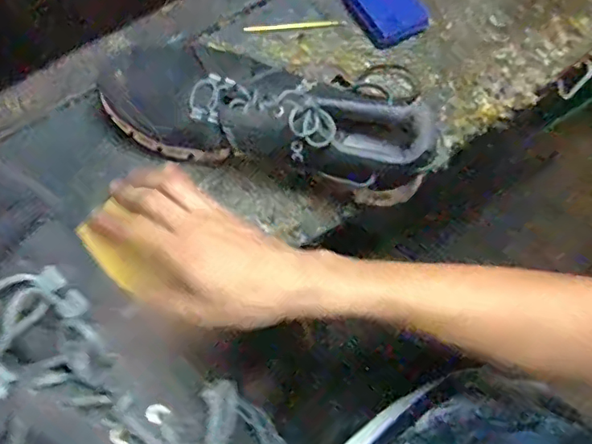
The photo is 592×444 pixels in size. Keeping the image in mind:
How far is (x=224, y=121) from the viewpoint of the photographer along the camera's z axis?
0.444 metres

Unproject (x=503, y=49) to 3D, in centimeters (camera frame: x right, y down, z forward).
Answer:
(19.9, -17.2, 58.4)

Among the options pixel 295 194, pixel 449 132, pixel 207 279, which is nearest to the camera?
pixel 207 279

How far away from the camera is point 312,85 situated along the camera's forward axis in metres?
0.473

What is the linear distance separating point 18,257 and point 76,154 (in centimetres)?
28.0

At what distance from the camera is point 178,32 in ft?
1.744

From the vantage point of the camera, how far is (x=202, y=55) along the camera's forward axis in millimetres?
486

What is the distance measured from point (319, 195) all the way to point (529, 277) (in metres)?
0.172

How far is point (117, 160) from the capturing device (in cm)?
47.6

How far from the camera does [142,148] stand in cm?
47.9

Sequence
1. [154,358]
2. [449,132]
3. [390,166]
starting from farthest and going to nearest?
[449,132], [390,166], [154,358]

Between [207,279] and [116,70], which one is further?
[116,70]

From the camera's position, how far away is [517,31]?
0.593m

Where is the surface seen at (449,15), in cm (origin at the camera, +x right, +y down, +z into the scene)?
(15.3, -21.4, 59.7)

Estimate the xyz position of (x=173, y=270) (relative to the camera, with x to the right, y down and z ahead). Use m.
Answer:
(-0.092, 0.036, 0.401)

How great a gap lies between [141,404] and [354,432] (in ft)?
1.107

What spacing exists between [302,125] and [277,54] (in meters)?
0.158

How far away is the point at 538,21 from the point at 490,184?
0.615 ft

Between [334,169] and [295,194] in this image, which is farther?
[295,194]

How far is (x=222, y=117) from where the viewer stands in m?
0.445

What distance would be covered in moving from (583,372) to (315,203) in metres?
0.226

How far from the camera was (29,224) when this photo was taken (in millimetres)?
218

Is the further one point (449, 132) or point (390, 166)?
point (449, 132)
